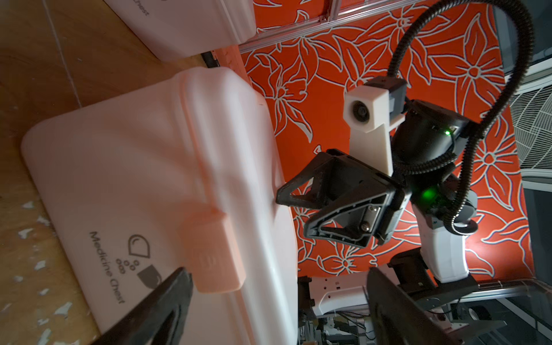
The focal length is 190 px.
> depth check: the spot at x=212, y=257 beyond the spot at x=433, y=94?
no
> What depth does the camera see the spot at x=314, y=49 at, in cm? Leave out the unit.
73.5
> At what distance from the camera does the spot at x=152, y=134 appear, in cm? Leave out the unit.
11.3
